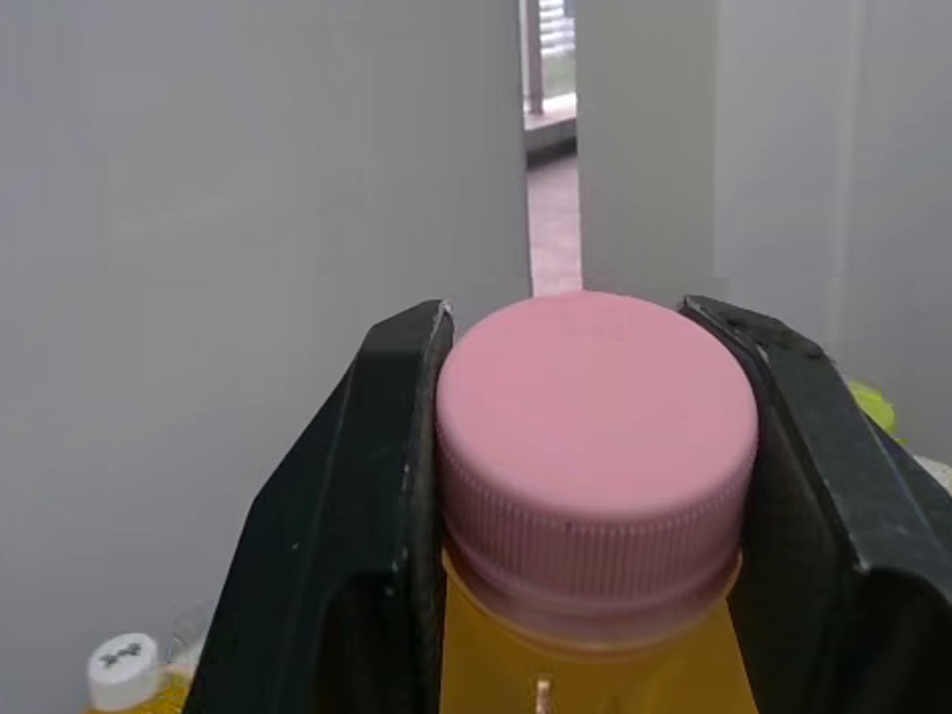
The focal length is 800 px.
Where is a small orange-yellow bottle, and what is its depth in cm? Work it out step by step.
Location: (600, 425)
Edges: (444, 511), (742, 509)
Size in the image = sqrt((742 - 444)**2 + (511 - 509)**2) = 298 px
True size ~ 2.7 cm
Depth = focal length * true size / size in the image = 800 * 2.7 / 298 = 7.2 cm
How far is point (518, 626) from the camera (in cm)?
7.1
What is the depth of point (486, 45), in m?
0.859
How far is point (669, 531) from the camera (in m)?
0.065
